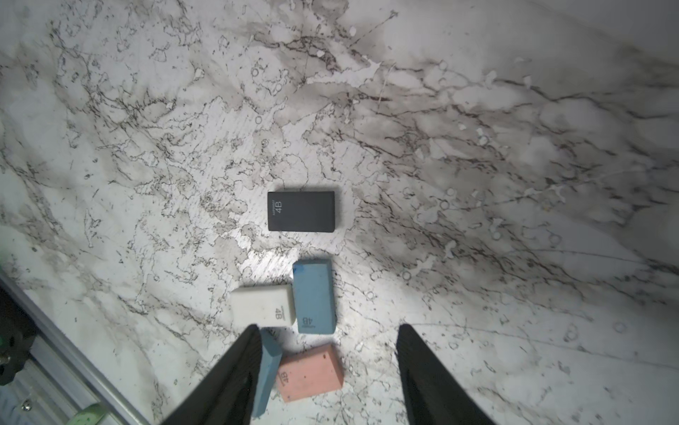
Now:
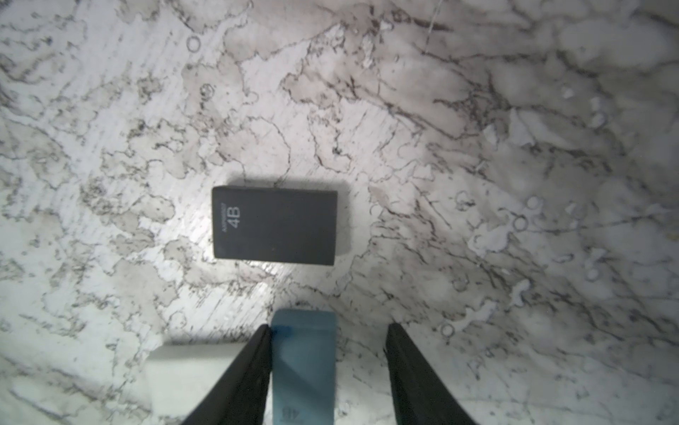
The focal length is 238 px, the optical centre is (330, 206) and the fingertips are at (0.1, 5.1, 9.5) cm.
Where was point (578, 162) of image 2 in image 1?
[475, 165]
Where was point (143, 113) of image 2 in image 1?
[233, 156]
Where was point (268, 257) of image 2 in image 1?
[297, 229]
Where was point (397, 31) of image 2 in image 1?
[362, 103]
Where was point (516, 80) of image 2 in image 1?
[430, 122]
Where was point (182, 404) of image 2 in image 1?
[250, 318]
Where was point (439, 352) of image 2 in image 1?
[402, 290]
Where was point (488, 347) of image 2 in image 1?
[434, 286]
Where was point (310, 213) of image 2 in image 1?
[320, 203]
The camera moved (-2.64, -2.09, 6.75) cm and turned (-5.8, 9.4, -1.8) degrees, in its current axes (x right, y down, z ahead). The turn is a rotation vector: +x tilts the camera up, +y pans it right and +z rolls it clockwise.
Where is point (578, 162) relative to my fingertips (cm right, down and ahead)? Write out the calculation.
In image 1: (475, 165)
Lens distortion: small
Without the rotation = (475, 165) rotated by (5.8, -9.4, 1.8) degrees = (430, 148)
Disparity in x = 430 - 578 = -148 px
Pixels from centre = 430 - 330 = 100 px
Depth = (focal length × move right - pixels from centre × move ahead) / disparity = (238 × (-2.64) - 100 × 6.75) / (-148) = (-628.32 - 675) / (-148) = -1303.32 / (-148) = 8.8 cm
Right of the camera = (x - centre x) × depth / focal length = (578 - 330) × 8.8 / 238 = 9.2 cm
Down from the camera = (y - centre y) × depth / focal length = (162 - 206) × 8.8 / 238 = -1.6 cm
Offset = (right, down, depth) - fingertips = (9.2, -1.6, 8.8) - (0.1, 5.1, 9.5) = (9.1, -6.7, -0.7) cm
Between the fingers? no
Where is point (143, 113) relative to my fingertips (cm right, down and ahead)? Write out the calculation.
In image 1: (233, 156)
Lens distortion: small
Without the rotation = (233, 156) rotated by (5.8, -9.4, 1.8) degrees = (182, 120)
Disparity in x = 182 - 143 = 39 px
Pixels from centre = 182 - 330 = -148 px
Depth = (focal length × move right - pixels from centre × move ahead) / disparity = (238 × (-2.64) - (-148) × 6.75) / 39 = (-628.32 - (-999)) / 39 = 370.68 / 39 = 9.5 cm
Right of the camera ≈ -7.5 cm
Down from the camera ≈ -3.4 cm
Offset = (right, down, depth) - fingertips = (-7.5, -3.4, 9.5) - (0.1, 5.1, 9.5) = (-7.6, -8.5, 0.0) cm
Between the fingers? no
